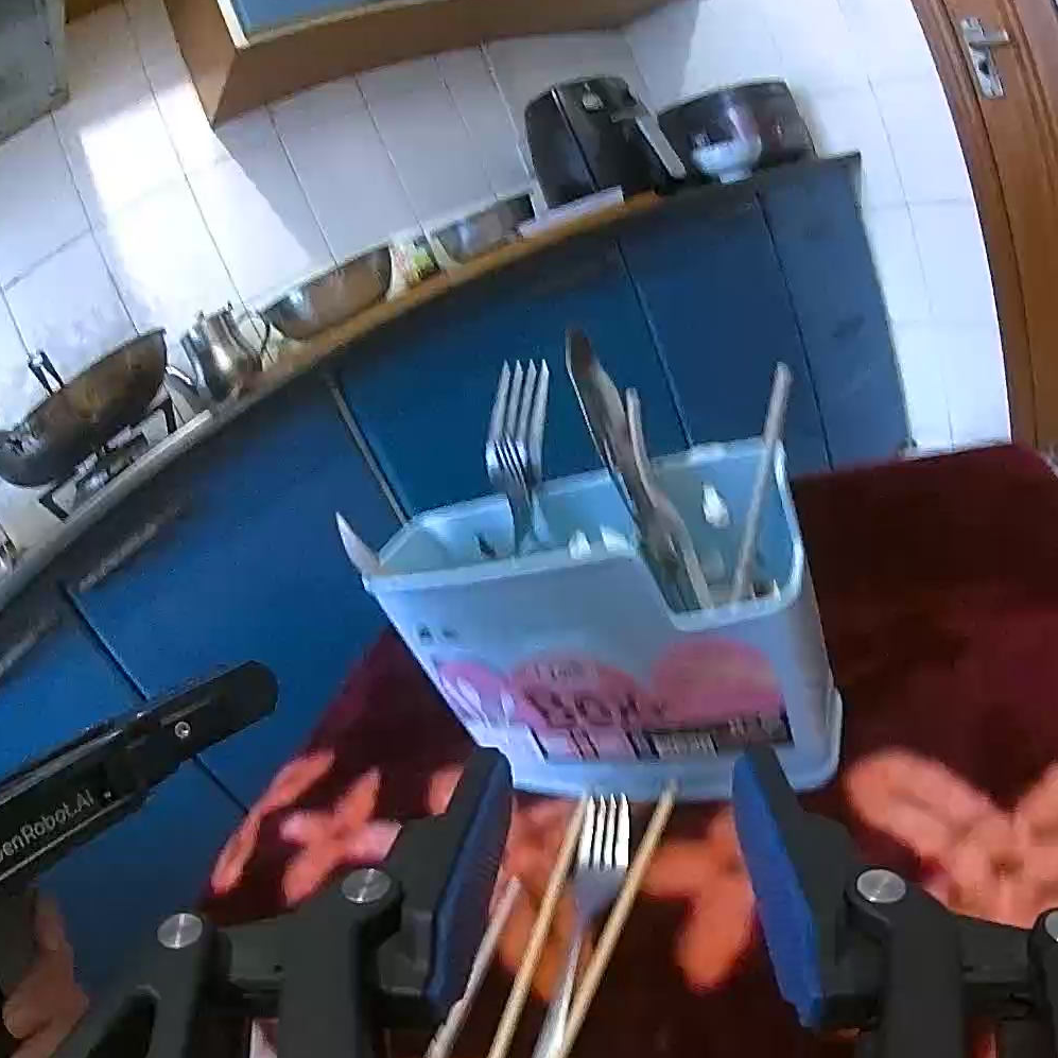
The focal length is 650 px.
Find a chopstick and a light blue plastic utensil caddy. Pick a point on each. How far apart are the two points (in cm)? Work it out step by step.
Chopstick: pixel (666, 802), depth ~ 29.2 cm
Light blue plastic utensil caddy: pixel (566, 664), depth ~ 26.5 cm
Difference in the image plane ~ 8.1 cm
Depth difference = 29.2 - 26.5 = 2.7 cm
Straight-line distance = sqrt(difference in the image plane**2 + depth difference**2) = sqrt(8.1**2 + 2.7**2) = 8.5 cm
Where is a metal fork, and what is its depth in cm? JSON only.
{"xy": [602, 861], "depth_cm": 28.2}
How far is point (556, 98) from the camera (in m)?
0.945
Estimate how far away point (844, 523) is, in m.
0.439
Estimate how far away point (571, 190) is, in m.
1.074
